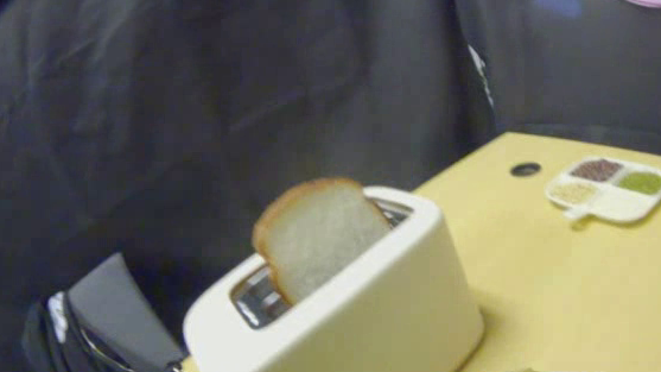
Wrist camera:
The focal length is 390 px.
**Question:** Tell me which of the point at 310,118 and the point at 484,291 sits nearer to the lens. Reply in plain English.
**Answer:** Of the point at 310,118 and the point at 484,291, the lower depth value goes to the point at 484,291.

**Question:** Checking: how far is the point at 481,95 from my camera right now? Reply in plain English.
**Answer:** In camera coordinates, the point at 481,95 has a depth of 36.8 in.

**Question:** What is the Euclidean distance between the point at 617,201 and the point at 481,95? Reply in plain English.
**Answer:** Measured point to point, the point at 617,201 and the point at 481,95 are 23.5 in apart.

**Question:** What's the distance from my viewpoint to the point at 223,330? Reply in plain English.
**Answer:** In this image, the depth of the point at 223,330 is roughly 10.0 in.

**Question:** Give me the range from the camera to the point at 617,201. Reply in plain English.
**Answer:** The point at 617,201 sits 16.2 in from the camera.

**Question:** Along the viewing direction, how far away is the point at 425,32? Reply in plain English.
**Answer:** The point at 425,32 appears at a camera distance of 33.7 in.

